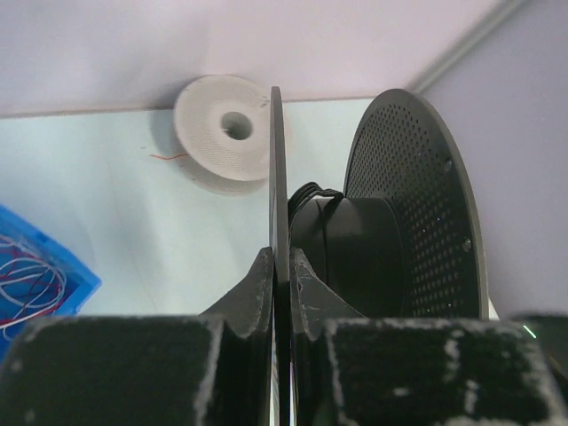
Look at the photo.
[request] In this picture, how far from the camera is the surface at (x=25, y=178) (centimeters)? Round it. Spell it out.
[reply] forty-seven centimetres
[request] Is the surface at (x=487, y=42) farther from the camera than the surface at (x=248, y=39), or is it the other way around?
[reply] the surface at (x=487, y=42)
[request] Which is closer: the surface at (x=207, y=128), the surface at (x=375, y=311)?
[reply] the surface at (x=375, y=311)
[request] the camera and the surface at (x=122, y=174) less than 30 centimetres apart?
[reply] no
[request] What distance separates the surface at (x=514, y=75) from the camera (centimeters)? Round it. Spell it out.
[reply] seventy centimetres
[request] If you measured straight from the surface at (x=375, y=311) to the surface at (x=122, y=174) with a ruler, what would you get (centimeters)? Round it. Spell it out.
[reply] forty-eight centimetres
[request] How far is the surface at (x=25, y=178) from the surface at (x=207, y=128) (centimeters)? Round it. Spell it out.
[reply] twenty-six centimetres
